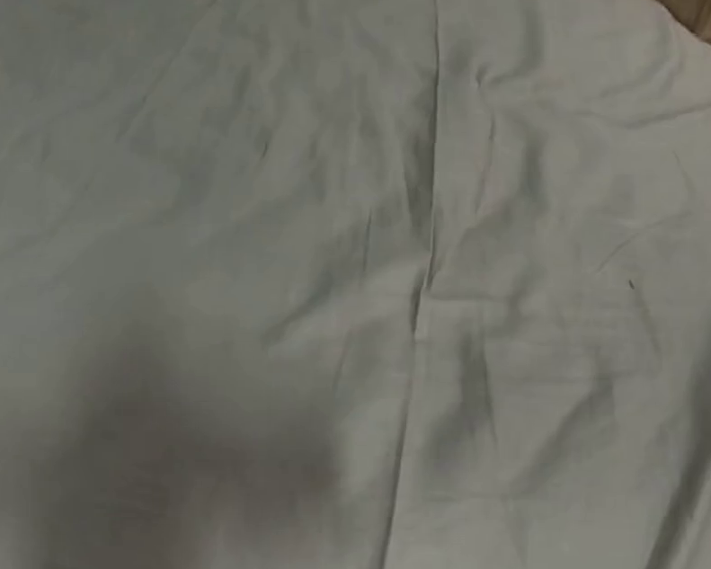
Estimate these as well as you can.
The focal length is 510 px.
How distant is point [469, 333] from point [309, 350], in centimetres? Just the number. 8.6
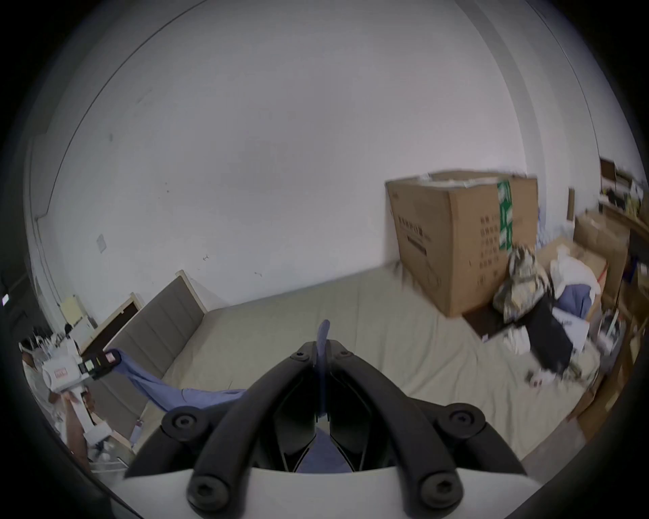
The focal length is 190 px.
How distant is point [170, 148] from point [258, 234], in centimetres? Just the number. 85.2
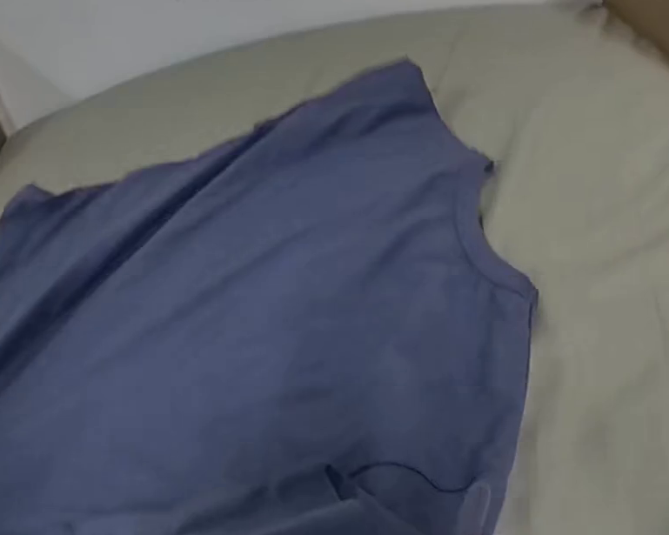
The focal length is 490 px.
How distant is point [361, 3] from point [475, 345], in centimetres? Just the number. 91.8
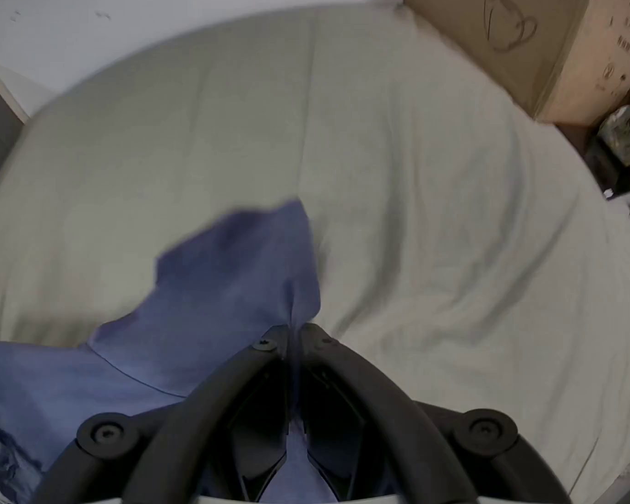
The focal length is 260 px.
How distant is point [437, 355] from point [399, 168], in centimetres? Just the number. 18.5
